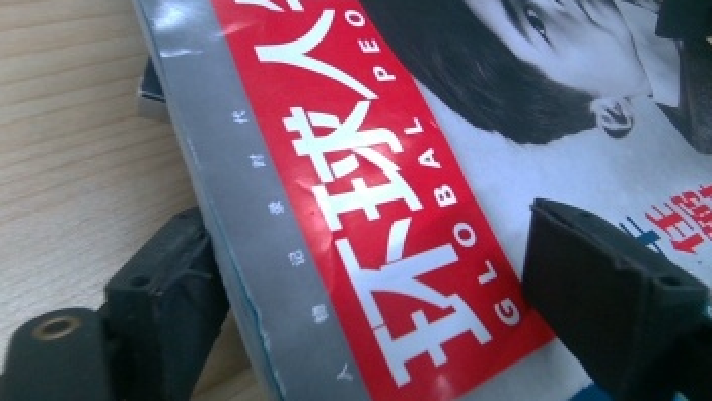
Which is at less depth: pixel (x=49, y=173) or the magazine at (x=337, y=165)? the magazine at (x=337, y=165)
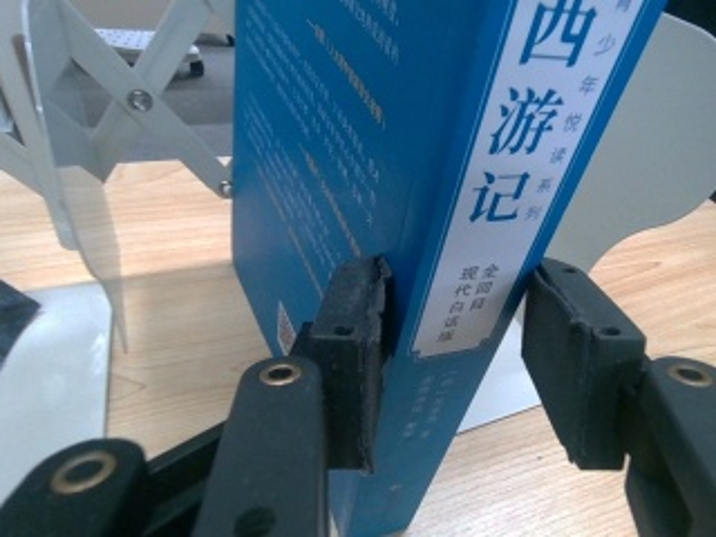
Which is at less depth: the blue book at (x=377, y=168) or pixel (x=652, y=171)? the blue book at (x=377, y=168)
